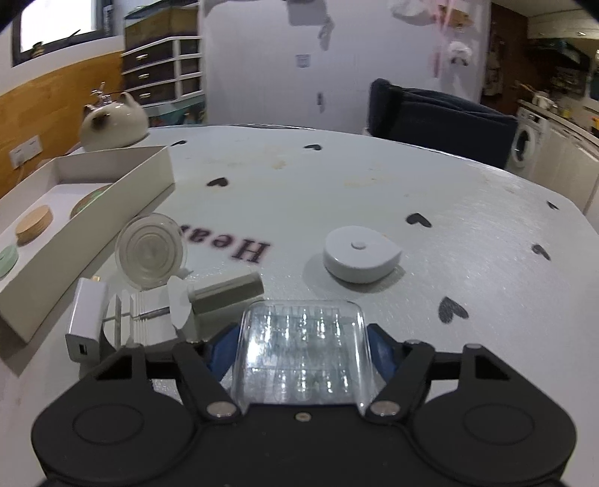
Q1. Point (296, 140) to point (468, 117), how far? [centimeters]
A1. About 40.2 centimeters, straight-line.

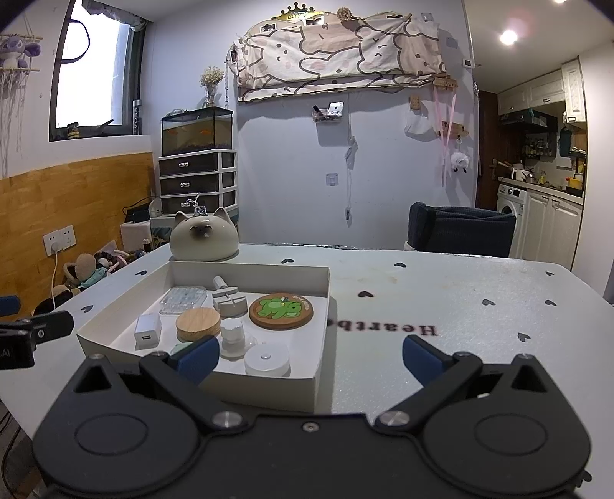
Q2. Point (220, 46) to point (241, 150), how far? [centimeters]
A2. About 61.1 centimeters, straight-line.

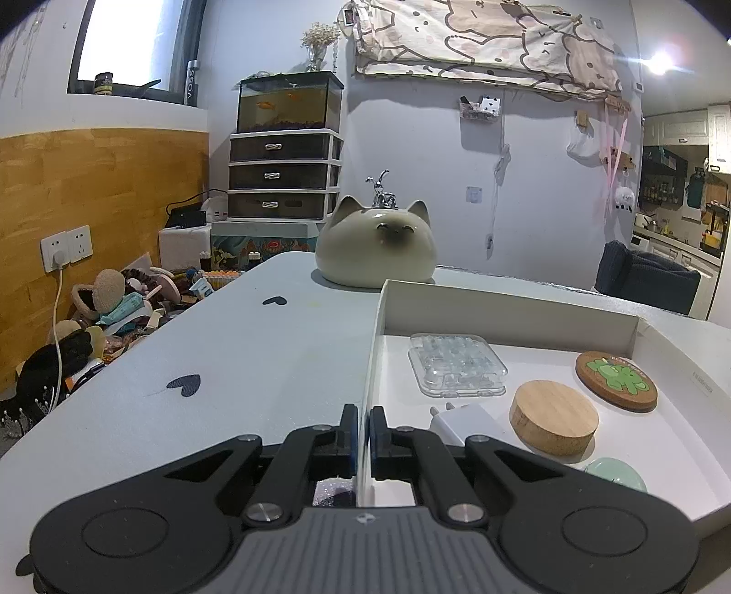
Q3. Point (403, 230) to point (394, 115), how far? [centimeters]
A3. About 82.7 centimeters, straight-line.

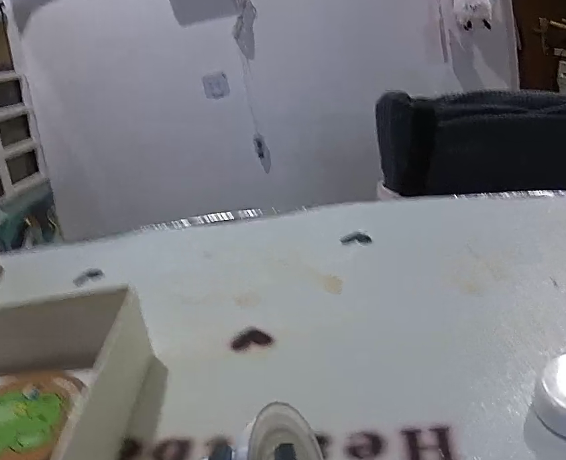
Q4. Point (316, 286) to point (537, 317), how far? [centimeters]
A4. About 16.3 centimeters, straight-line.

